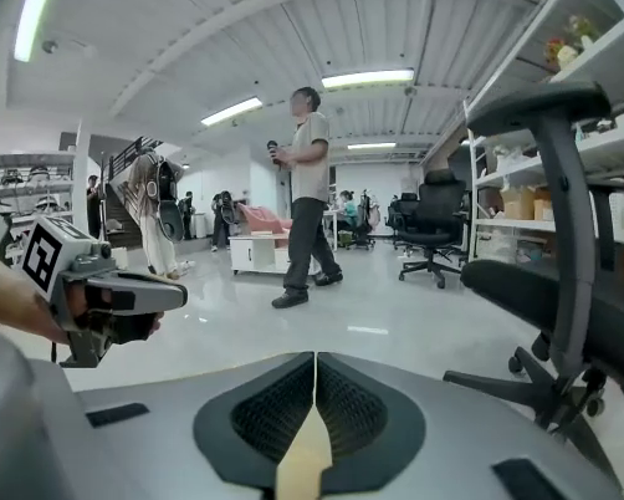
Q: Need to know the nearer one: pixel (303, 315) or pixel (453, 287).
A: Pixel (303, 315)
Q: What's the camera depth reading for pixel (265, 291)? Roughly is fine.
A: 1.5 m
Q: From the camera, how far is pixel (315, 222)? Roughly is fine.
A: 1.3 m
Q: Please tell me the depth of pixel (197, 128) as seen from the camera. Roughly is fine.
A: 3.6 m
Q: depth of pixel (281, 241)
Roughly is fine.
A: 2.2 m
Q: How far is pixel (215, 127) from where the picture was taken? Roughly is fine.
A: 3.7 m
